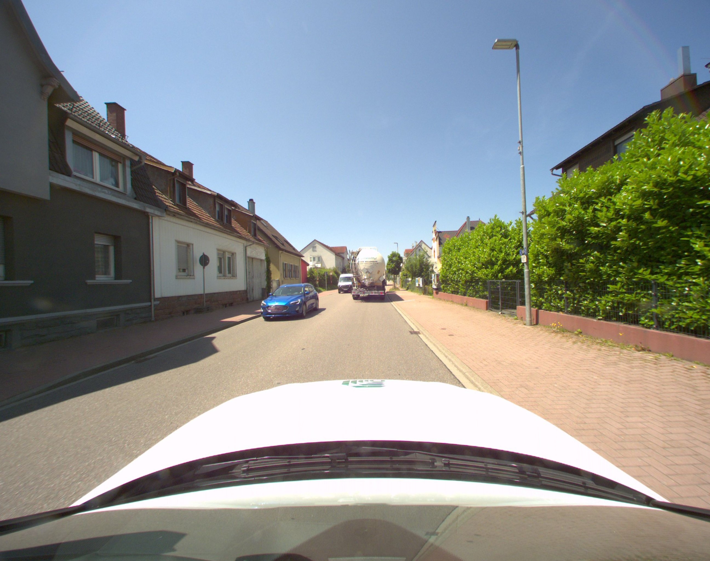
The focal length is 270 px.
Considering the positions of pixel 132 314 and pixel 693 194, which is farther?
pixel 132 314

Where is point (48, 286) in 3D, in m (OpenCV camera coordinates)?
(-8.28, 0.20, 7.07)

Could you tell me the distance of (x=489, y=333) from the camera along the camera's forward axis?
6.90 meters

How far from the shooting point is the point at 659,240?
4.53 metres

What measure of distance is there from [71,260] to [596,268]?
1351 cm

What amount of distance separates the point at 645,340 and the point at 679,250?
1.58 metres

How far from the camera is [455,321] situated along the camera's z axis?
897 cm

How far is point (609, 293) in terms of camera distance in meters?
5.58

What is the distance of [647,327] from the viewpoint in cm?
476

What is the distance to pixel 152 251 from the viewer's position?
10.5 m

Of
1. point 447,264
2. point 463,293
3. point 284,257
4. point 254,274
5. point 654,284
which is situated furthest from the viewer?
point 284,257

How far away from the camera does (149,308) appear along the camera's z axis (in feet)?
34.2

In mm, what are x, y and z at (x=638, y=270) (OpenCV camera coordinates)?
(5220, -151, 4973)

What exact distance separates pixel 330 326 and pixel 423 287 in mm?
17154

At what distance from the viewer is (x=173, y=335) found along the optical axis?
314 inches

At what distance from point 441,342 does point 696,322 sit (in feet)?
13.1

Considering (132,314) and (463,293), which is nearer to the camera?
(132,314)

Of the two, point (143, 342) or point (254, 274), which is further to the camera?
point (254, 274)

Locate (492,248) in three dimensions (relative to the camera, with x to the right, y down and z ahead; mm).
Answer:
(5860, -1319, 11725)

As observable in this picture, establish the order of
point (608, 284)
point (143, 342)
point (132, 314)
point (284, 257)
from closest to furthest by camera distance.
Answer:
point (608, 284), point (143, 342), point (132, 314), point (284, 257)

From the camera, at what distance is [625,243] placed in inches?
197

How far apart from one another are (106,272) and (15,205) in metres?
2.97

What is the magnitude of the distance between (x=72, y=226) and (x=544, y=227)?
12959 mm
